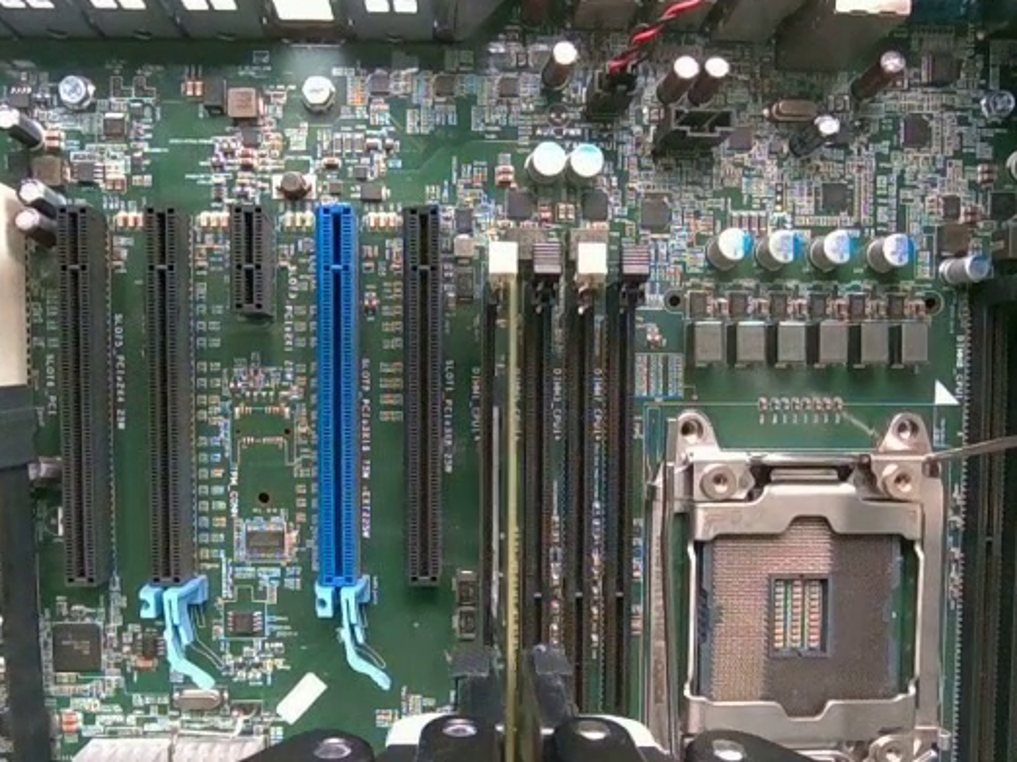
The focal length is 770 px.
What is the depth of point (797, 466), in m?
0.192
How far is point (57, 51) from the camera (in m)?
0.185
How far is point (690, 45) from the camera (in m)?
0.189
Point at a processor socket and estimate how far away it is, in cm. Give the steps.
Pixel: (807, 587)
Edges: (680, 603), (941, 598)
Apparent size = sqrt((941 - 680)**2 + (603 - 598)**2) = 261 px
Actual size ~ 6.9 cm
Distance = focal length * actual size / apparent size = 770 * 6.9 / 261 = 20.4 cm
